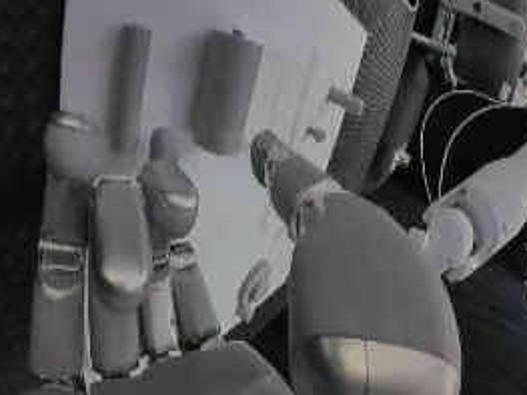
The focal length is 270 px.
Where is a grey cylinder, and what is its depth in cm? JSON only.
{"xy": [231, 61], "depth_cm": 15.0}
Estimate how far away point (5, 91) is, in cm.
9.5
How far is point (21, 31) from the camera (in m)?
0.090
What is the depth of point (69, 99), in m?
0.116
